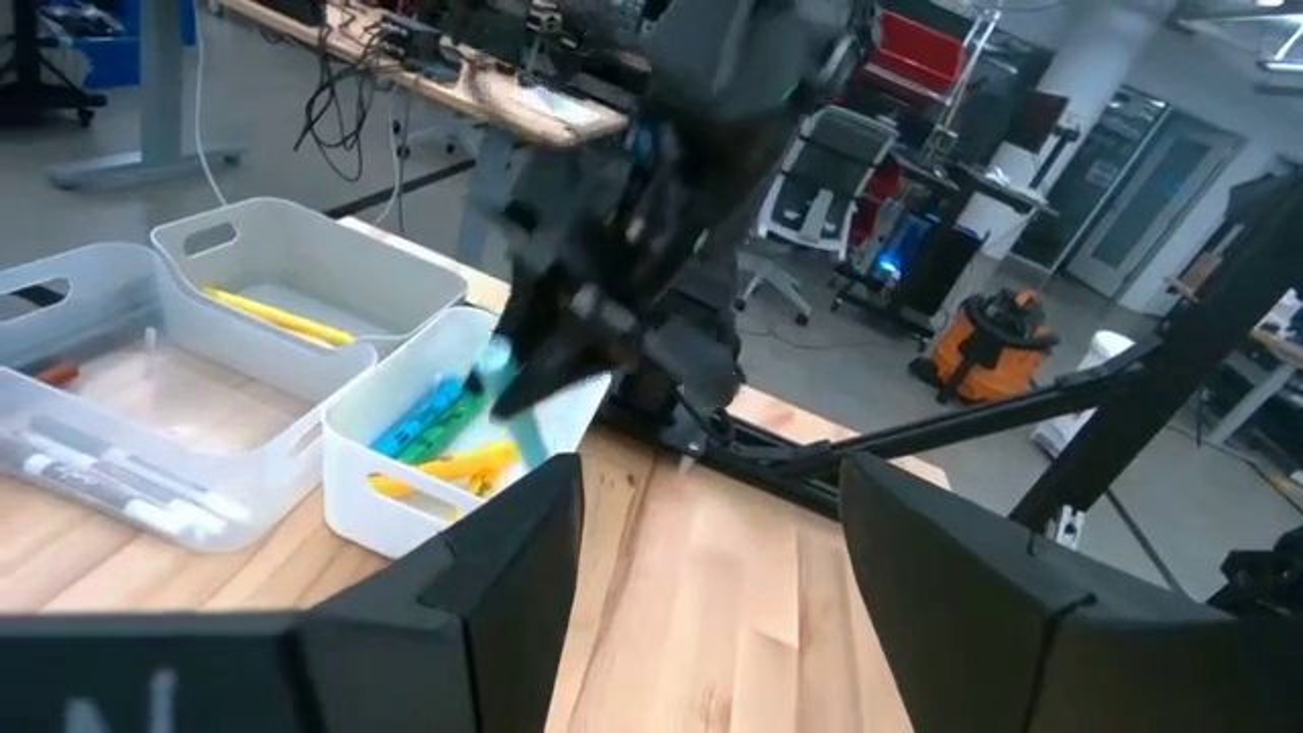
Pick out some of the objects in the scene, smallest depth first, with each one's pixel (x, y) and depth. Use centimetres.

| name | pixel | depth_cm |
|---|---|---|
| blue marker | [497, 367] | 33.7 |
| orange marker | [58, 373] | 41.0 |
| white plastic bin | [367, 408] | 42.1 |
| white plastic bin | [135, 398] | 42.9 |
| yellow marker | [481, 469] | 46.4 |
| wooden desk | [705, 601] | 46.5 |
| blue marker | [446, 391] | 51.8 |
| yellow marker | [316, 332] | 52.2 |
| white plastic bin | [292, 257] | 57.1 |
| blue plastic crate | [115, 62] | 260.2 |
| orange vacuum cleaner | [996, 345] | 309.2 |
| white plastic bin | [1053, 434] | 311.5 |

